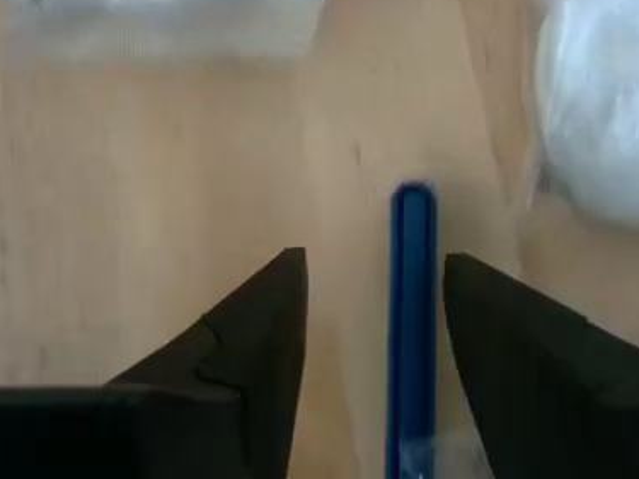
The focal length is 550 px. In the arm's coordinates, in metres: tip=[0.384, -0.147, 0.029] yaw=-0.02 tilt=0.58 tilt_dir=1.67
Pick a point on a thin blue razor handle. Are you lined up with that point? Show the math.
Thin blue razor handle: pixel (411, 290)
Where the gripper would land: (377, 277)
Gap right in the image ≈ 0.007 m
Gap up in the image ≈ -0.004 m
Image right, in the arm's axes = (cos(yaw), sin(yaw)) = (cos(-0.02), sin(-0.02)) = (1.000, -0.020)
Image up, in the arm's axes = (-sin(yaw), cos(yaw)) = (0.020, 1.000)
Move = gap right × image right + gap up × image up = 0.007 × (1.000, -0.020) + (-0.004) × (0.020, 1.000) = (0.007, -0.004) m
Goal = tip + move = (0.384, -0.147) + (0.007, -0.004) = (0.391, -0.151) m
Length of the move = √(0.007² + (-0.004)²) = 0.008 m
Lined up (within 0.02 m)? 0.008 < 0.02, so yes
